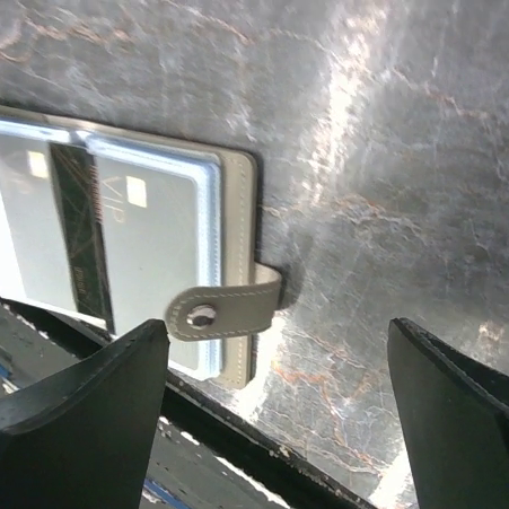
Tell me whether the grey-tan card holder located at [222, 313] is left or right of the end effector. left
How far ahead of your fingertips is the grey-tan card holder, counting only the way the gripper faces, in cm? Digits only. 1.4
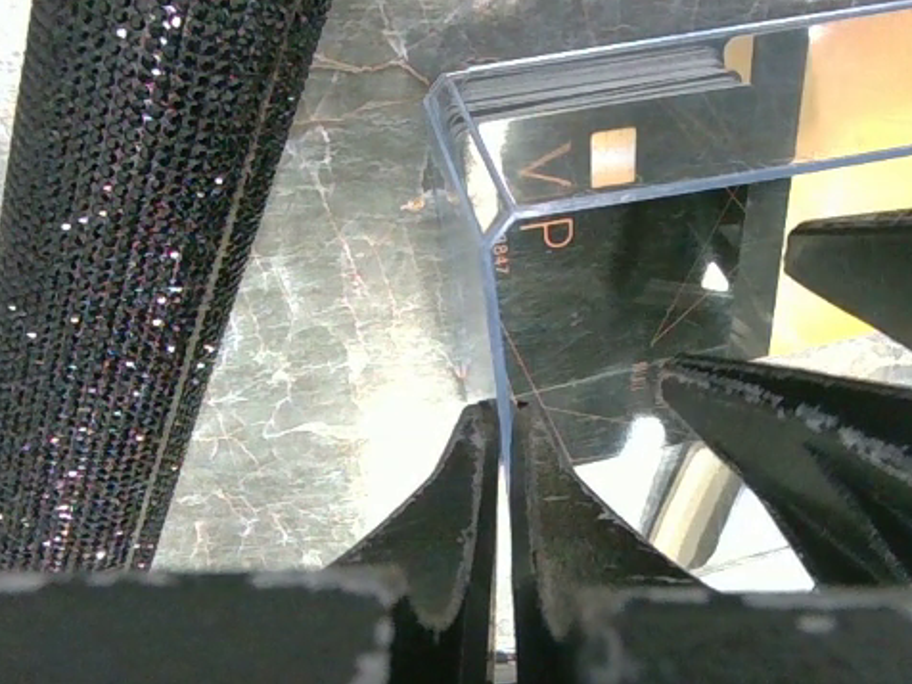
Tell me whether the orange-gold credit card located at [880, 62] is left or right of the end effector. right
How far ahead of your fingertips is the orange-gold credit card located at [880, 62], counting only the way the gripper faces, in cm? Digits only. 7.6
